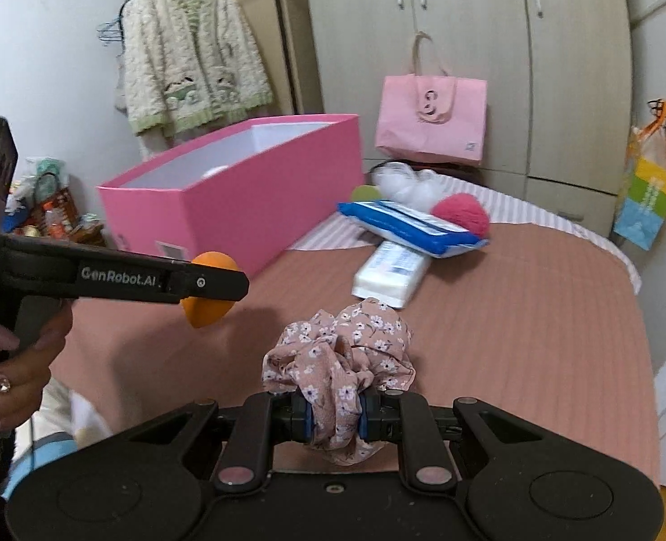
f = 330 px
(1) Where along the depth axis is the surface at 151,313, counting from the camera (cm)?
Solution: The range from the camera to the surface at 151,313 is 28.9 centimetres.
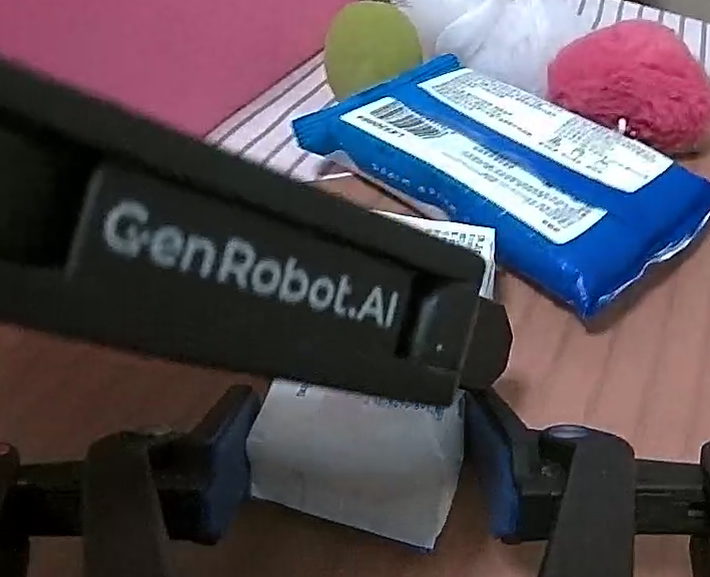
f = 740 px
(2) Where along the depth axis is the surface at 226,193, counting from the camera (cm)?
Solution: The range from the camera to the surface at 226,193 is 6.0 centimetres.
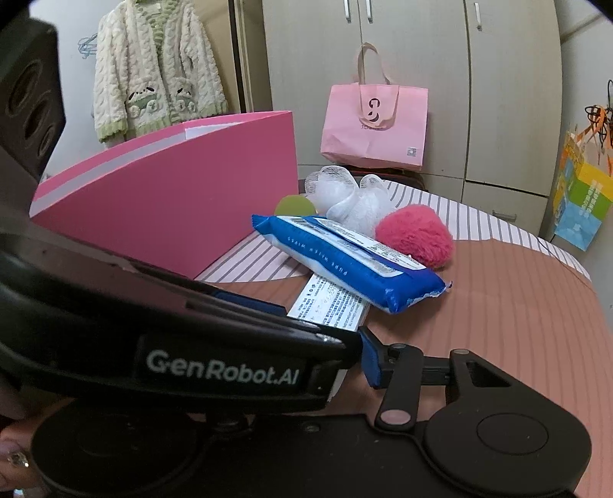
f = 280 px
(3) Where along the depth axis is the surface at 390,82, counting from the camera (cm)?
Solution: The range from the camera to the surface at 390,82 is 74.4 centimetres.
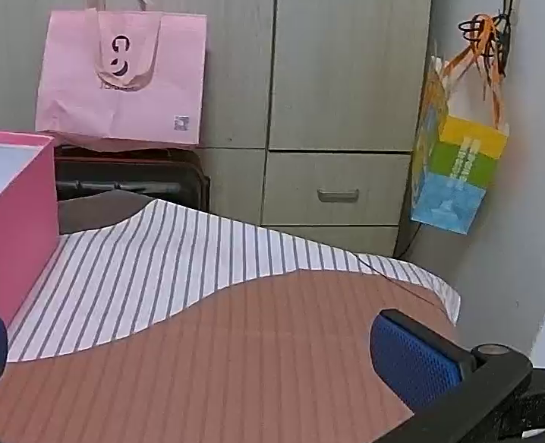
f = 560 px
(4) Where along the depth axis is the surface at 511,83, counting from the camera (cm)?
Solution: The range from the camera to the surface at 511,83 is 84.6 centimetres.
